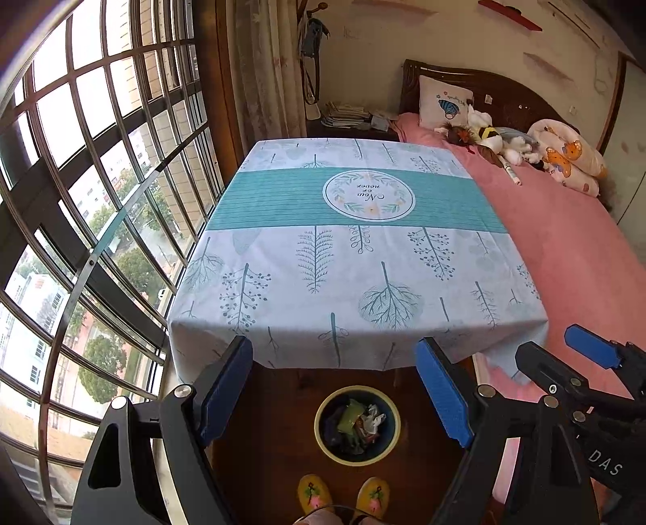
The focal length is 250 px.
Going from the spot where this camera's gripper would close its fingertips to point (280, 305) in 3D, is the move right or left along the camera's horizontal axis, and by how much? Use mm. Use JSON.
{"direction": "left", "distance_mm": 78}

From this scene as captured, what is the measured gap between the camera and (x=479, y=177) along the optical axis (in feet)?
3.02

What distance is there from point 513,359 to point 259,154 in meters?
0.87

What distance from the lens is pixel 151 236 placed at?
603mm

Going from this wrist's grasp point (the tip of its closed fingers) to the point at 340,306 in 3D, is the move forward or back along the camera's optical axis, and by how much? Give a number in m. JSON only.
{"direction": "forward", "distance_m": 0.231}

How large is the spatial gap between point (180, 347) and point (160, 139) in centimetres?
67.4

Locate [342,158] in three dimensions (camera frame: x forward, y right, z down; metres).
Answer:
(0.655, 0.030, -0.335)

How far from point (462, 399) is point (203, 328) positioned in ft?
1.23

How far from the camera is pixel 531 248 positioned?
647 millimetres

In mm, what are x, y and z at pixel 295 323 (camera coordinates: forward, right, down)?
(344, -52, 68)

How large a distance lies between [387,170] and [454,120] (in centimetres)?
107.8

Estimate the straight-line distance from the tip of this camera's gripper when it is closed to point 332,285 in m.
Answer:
0.26

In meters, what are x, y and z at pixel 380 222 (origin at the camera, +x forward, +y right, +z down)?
(0.478, 0.095, -0.105)

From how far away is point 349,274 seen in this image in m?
0.40

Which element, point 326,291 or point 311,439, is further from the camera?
point 311,439

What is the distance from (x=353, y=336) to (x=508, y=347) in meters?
0.35

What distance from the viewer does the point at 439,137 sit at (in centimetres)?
116.9

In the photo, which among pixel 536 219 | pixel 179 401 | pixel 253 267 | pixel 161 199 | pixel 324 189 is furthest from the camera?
pixel 536 219

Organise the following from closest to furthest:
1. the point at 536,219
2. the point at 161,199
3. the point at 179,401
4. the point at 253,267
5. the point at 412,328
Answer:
1. the point at 179,401
2. the point at 412,328
3. the point at 253,267
4. the point at 161,199
5. the point at 536,219

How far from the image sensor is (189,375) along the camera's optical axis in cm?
42.0

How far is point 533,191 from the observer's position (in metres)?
0.91

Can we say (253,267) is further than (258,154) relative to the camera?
No

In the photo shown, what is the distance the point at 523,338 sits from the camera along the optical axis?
37.3 centimetres

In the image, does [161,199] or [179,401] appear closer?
[179,401]

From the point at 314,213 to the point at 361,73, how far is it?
147.0 centimetres

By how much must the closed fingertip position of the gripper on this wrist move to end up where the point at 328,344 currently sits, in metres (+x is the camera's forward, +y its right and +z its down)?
(0.229, -0.006, 0.068)

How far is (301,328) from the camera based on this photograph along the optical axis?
0.34 m
